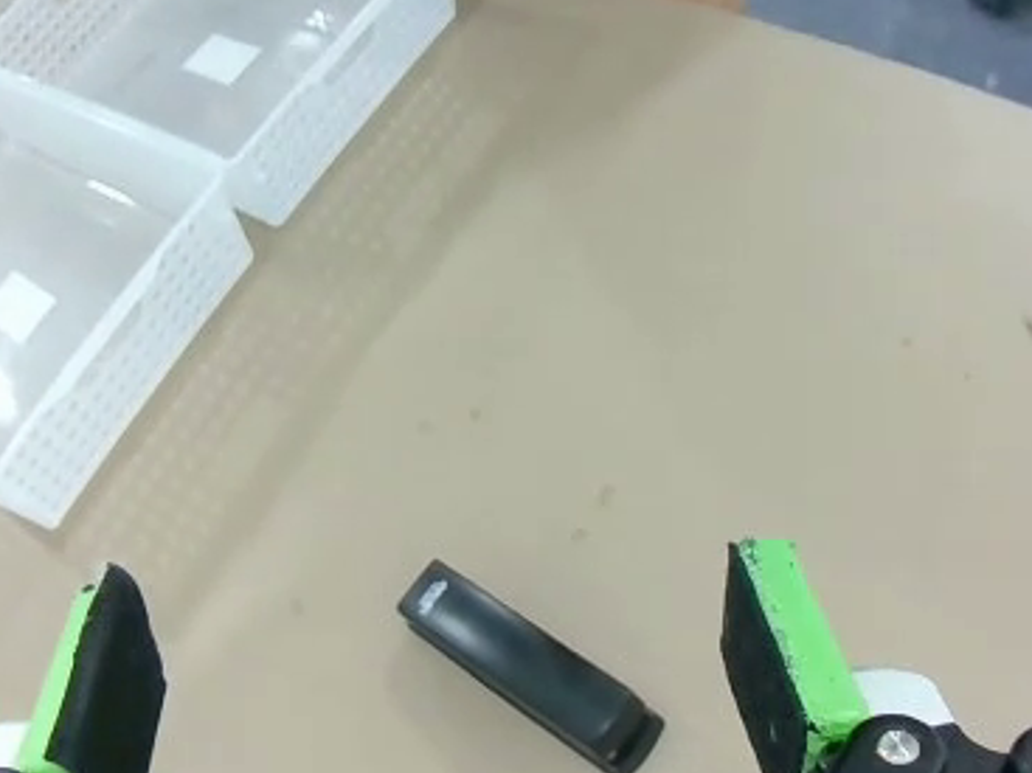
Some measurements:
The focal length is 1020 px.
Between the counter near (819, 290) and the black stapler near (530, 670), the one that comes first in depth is the black stapler.
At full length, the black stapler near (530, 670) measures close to 12.1 cm.
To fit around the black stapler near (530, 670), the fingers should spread 3.2 cm.
